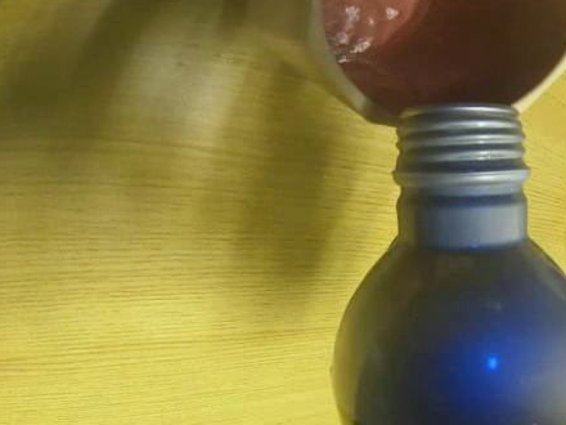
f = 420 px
**closer to camera: the uncapped plastic bottle located at (x=467, y=379) or the surface at (x=146, y=345)?**
uncapped plastic bottle located at (x=467, y=379)

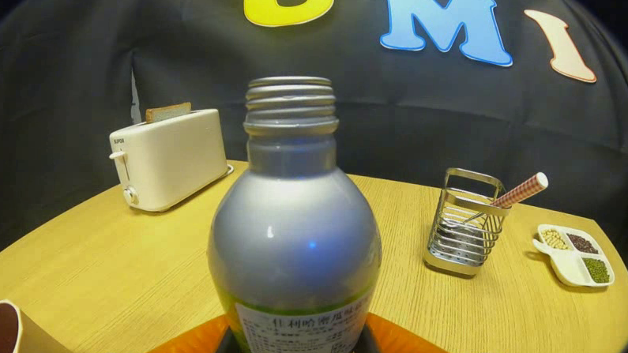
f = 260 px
**closer to camera: the counter located at (x=121, y=274) or the bottle located at (x=294, y=252)?**
bottle

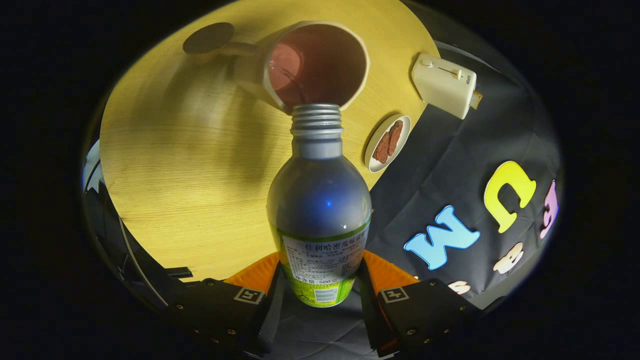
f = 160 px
**closer to camera: the small white dish located at (x=387, y=143) or the silver bottle located at (x=320, y=200)?**
silver bottle

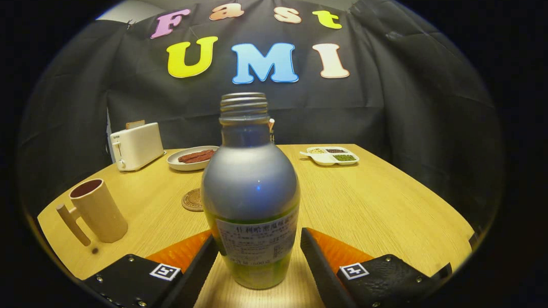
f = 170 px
**closer to camera: the surface at (x=184, y=74) or the surface at (x=277, y=169)?**
surface at (x=277, y=169)

